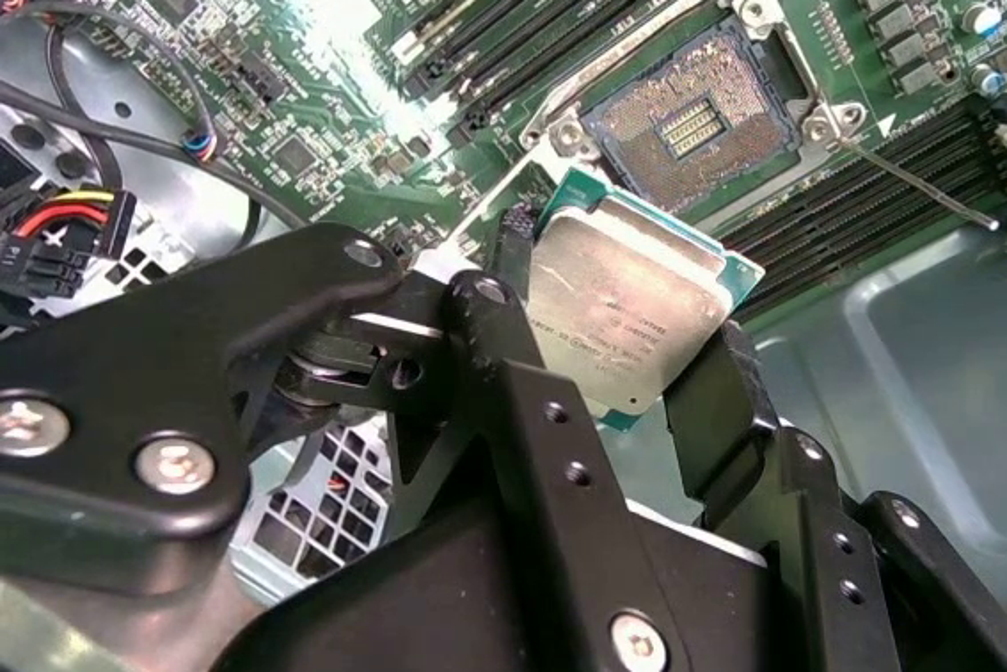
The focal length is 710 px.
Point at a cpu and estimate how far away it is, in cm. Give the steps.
Location: (624, 317)
Endpoints: (531, 251), (697, 352)
Span in pixels = √((697 - 531)² + (352 - 251)²) = 194 px
Physical span ≈ 4.3 cm
Distance = focal length × physical span / span in pixels = 710 × 4.3 / 194 = 15.7 cm
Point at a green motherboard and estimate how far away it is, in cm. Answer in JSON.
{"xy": [320, 20], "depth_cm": 22.5}
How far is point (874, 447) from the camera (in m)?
0.222
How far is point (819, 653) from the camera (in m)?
0.076
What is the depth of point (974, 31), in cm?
21.7
